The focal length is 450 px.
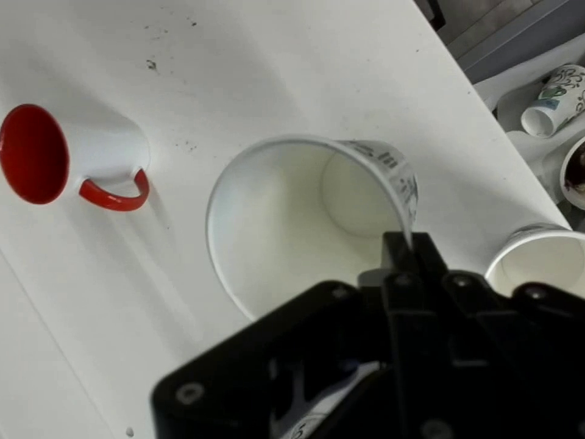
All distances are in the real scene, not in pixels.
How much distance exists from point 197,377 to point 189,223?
0.409 metres

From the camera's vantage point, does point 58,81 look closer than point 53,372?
Yes

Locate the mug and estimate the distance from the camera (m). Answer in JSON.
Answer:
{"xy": [77, 149], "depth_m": 0.403}

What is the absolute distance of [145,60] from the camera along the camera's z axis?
0.475m

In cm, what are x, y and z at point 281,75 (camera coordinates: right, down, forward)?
(-1.0, -13.3, 41.6)

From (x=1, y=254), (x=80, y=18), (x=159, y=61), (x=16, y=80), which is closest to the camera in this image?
(x=159, y=61)

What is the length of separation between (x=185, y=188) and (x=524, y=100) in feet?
2.083

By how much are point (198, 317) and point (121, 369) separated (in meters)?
0.145

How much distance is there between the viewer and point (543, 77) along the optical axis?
0.766 m

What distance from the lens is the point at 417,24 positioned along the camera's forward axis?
36.0cm

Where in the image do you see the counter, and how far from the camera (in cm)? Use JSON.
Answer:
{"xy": [205, 72], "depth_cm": 44.9}

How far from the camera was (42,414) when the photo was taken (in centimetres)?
55.4

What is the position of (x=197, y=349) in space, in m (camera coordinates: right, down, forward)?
(-0.107, 0.147, 0.513)

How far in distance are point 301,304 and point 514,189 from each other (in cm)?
29.8

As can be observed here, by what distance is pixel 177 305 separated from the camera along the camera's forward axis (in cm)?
51.5

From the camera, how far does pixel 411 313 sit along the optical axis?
0.335 feet

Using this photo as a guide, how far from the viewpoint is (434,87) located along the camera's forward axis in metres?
0.362

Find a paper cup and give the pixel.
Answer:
(283, 226)

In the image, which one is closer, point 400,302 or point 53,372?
point 400,302

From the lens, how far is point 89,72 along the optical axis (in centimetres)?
50.8
